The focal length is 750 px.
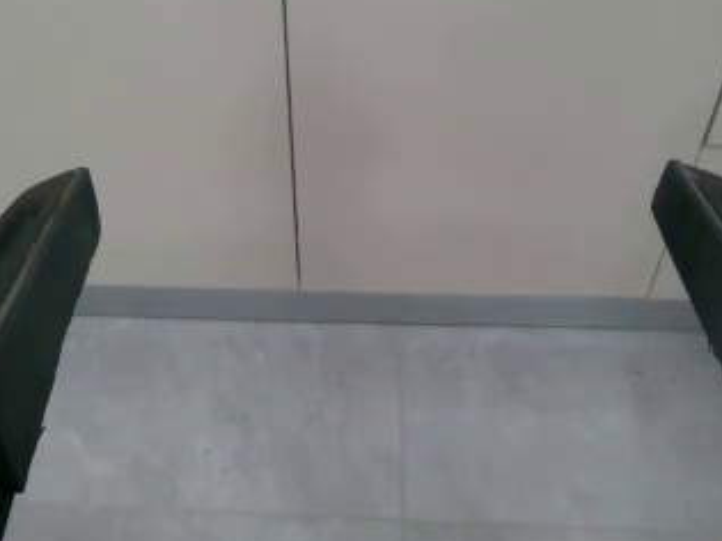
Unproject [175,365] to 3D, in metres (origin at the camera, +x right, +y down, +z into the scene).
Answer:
(-0.251, 0.127, 0.999)

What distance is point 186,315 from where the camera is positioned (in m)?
1.04

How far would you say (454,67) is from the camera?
72.2 cm

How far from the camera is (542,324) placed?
1051 mm

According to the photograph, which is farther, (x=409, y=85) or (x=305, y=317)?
(x=305, y=317)

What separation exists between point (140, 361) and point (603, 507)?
60.7 centimetres

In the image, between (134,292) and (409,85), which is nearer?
(409,85)

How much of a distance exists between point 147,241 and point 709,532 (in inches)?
28.57

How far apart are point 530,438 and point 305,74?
1.707 feet

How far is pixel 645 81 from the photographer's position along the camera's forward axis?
734 mm

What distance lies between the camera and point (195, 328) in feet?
3.41

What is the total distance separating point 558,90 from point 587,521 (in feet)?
1.58

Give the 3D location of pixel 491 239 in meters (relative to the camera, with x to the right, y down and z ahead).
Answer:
(0.154, -0.039, 0.887)

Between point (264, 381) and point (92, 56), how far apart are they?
0.47 metres

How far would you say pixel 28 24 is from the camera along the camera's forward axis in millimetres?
679

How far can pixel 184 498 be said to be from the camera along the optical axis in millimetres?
864

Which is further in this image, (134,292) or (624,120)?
(134,292)

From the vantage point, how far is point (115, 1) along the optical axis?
66.6cm

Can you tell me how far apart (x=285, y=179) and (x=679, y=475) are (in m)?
0.58

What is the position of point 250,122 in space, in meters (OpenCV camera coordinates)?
(-0.115, -0.156, 0.767)

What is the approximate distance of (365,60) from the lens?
2.346ft
